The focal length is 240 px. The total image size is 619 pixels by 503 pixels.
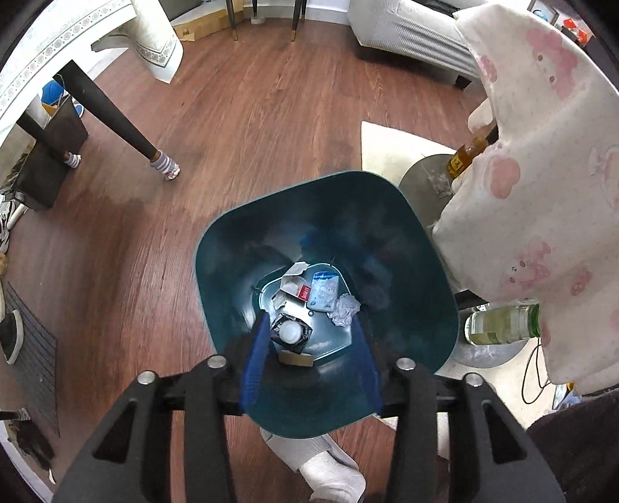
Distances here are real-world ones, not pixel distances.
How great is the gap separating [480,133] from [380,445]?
71.4cm

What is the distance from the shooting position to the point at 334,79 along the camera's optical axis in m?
0.726

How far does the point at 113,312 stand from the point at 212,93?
75.1cm

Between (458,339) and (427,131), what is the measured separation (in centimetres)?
67.6

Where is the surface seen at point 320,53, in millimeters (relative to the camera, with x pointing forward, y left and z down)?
(795, -50, -870)

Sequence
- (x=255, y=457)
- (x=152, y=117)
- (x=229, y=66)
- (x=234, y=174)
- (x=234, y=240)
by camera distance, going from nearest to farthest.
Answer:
(x=234, y=240) → (x=255, y=457) → (x=234, y=174) → (x=152, y=117) → (x=229, y=66)

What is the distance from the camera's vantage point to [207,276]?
222mm

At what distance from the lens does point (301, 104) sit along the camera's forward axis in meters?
0.659

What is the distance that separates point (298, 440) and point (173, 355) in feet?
1.005

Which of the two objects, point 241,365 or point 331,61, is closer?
point 241,365

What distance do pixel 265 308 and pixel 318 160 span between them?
0.387 meters

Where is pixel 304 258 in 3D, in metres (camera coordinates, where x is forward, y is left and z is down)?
(0.468, 0.009, 0.014)

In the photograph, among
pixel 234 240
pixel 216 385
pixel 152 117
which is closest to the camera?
pixel 216 385

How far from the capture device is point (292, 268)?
0.431m

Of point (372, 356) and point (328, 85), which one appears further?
point (328, 85)

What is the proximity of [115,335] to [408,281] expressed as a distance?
62.3 cm

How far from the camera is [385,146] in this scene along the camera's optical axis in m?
0.628

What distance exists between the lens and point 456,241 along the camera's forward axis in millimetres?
180

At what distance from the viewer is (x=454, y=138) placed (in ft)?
2.283

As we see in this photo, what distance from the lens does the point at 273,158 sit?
582mm

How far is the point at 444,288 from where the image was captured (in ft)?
0.714

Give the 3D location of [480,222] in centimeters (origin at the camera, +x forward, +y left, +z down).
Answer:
(15.1, -13.1, -2.3)
